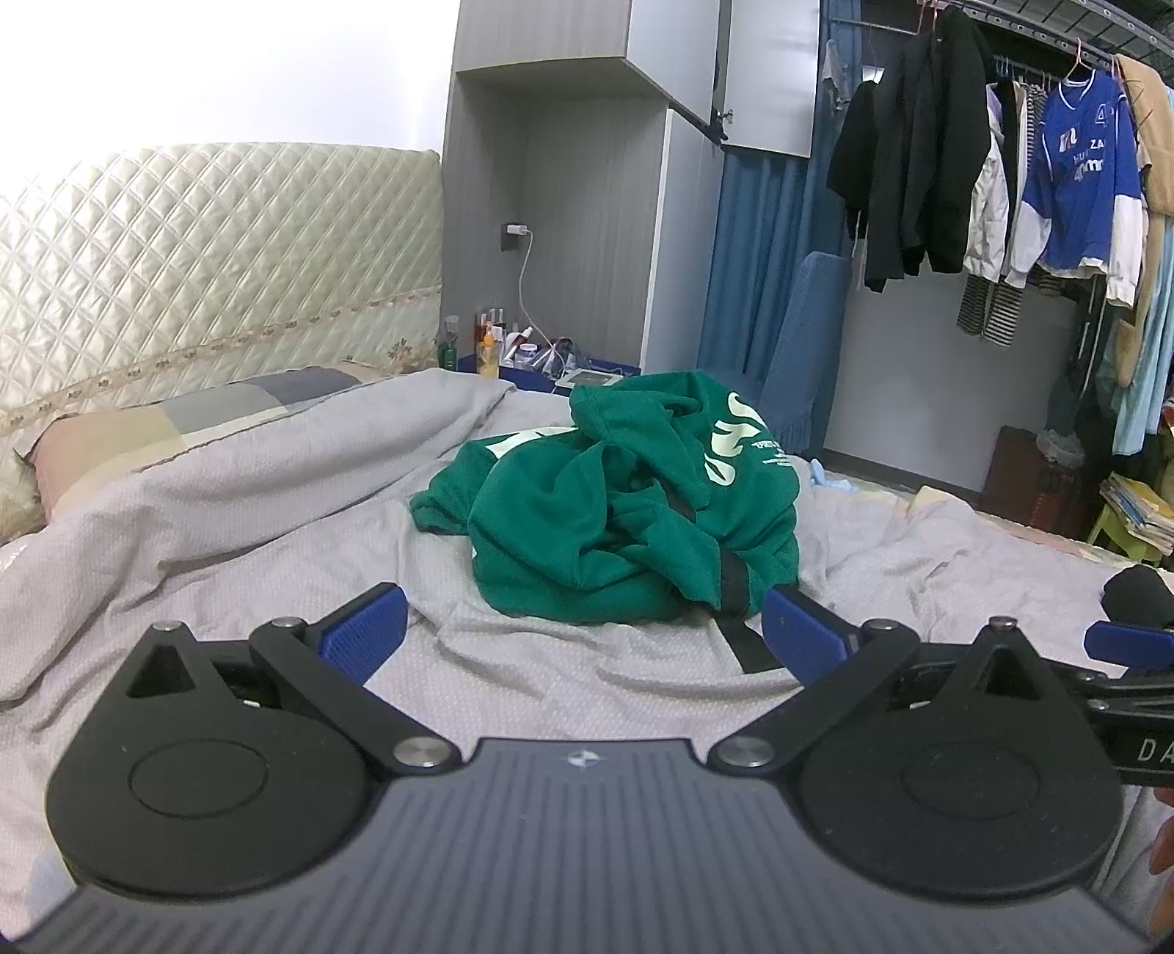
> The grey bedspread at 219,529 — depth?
20.4in
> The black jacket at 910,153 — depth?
43.3in
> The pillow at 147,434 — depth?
23.4in
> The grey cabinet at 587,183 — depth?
60.3in
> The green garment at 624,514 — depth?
22.8in
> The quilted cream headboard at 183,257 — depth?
27.7in
